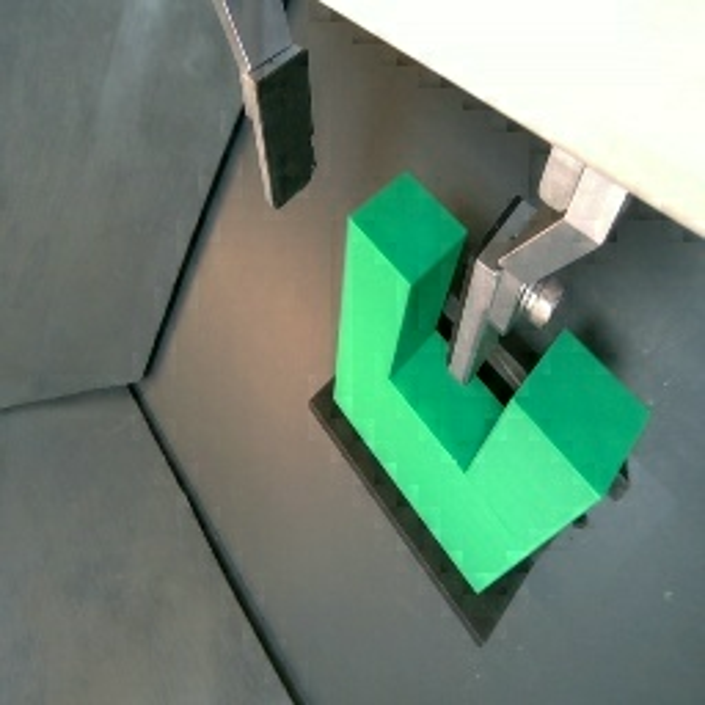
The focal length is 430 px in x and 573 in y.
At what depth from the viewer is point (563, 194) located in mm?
99

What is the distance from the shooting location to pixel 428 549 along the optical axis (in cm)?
20.4

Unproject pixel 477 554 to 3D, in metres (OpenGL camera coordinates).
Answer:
(0.056, -0.064, -0.179)

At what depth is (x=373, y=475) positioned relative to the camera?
0.714 feet

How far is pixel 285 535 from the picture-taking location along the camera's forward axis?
29.5 cm

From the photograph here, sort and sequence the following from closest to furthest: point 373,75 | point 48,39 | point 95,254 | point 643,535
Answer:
point 643,535
point 373,75
point 48,39
point 95,254

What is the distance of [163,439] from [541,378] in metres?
0.318

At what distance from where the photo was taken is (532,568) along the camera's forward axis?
211mm

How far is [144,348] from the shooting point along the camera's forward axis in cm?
34.7

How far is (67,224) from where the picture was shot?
30.7cm

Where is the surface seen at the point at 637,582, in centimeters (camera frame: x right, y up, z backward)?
(13.0, -7.7, -18.8)

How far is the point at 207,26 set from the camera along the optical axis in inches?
10.57

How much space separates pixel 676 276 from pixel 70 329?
0.390 metres

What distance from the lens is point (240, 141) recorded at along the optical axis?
11.77 inches

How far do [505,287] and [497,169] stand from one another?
122mm

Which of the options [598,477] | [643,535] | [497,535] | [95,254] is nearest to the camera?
[598,477]

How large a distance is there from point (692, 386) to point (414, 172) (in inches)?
5.81

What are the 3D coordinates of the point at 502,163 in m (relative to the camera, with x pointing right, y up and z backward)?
(0.078, 0.070, -0.210)

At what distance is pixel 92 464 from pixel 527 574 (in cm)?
32.7

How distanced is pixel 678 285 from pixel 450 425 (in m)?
0.106

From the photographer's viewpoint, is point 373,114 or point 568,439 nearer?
point 568,439

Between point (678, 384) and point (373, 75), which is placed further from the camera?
point (373, 75)

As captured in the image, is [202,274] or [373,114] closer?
[373,114]
